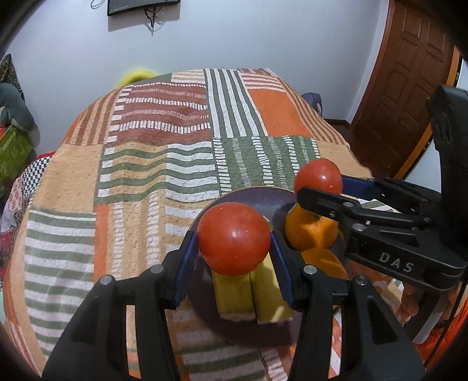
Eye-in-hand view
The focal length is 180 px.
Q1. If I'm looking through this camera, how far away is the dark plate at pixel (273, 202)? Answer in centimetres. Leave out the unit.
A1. 23

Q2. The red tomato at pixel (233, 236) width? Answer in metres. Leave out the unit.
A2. 0.05

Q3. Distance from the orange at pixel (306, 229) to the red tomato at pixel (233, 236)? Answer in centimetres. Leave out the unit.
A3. 11

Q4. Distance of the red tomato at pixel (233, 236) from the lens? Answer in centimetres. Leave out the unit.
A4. 10

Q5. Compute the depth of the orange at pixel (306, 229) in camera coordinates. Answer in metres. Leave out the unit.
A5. 0.17

